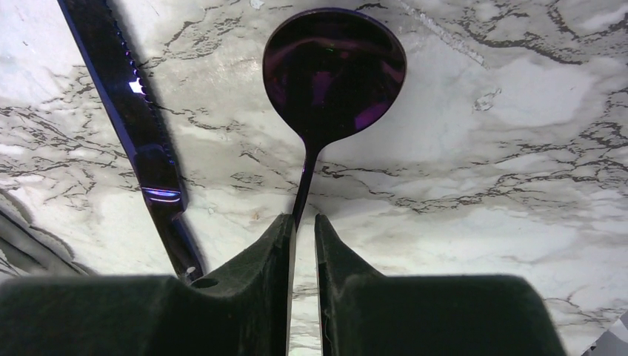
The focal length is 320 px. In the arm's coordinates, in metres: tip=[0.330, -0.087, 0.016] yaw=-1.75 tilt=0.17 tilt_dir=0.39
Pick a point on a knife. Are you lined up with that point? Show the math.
Knife: pixel (101, 42)
Spot straight below the gripper: (305, 213)
Offset right in the image ≈ -0.059 m
Offset up in the image ≈ 0.081 m
Image right, in the arm's axes = (cos(yaw), sin(yaw)) = (cos(-1.75), sin(-1.75)) = (-0.178, -0.984)
Image up, in the arm's axes = (-sin(yaw), cos(yaw)) = (0.984, -0.178)
Move = offset right * image right + offset up * image up = -0.059 * (-0.178, -0.984) + 0.081 * (0.984, -0.178) = (0.090, 0.044) m
Goal = tip + move = (0.330, -0.087) + (0.090, 0.044) = (0.420, -0.043) m
Length of the move = sqrt(0.090^2 + 0.044^2) = 0.100 m
Lined up (within 0.02 m)? 0.100 >= 0.02, so no
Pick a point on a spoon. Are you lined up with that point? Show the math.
Spoon: pixel (334, 55)
Spot straight below the gripper: (305, 213)
Offset right in the image ≈ 0.011 m
Offset up in the image ≈ 0.077 m
Image right, in the arm's axes = (cos(yaw), sin(yaw)) = (cos(-1.75), sin(-1.75)) = (-0.178, -0.984)
Image up, in the arm's axes = (-sin(yaw), cos(yaw)) = (0.984, -0.178)
Move = offset right * image right + offset up * image up = 0.011 * (-0.178, -0.984) + 0.077 * (0.984, -0.178) = (0.074, -0.025) m
Goal = tip + move = (0.330, -0.087) + (0.074, -0.025) = (0.404, -0.112) m
Length of the move = sqrt(0.074^2 + (-0.025)^2) = 0.078 m
Lined up (within 0.02 m)? 0.078 >= 0.02, so no
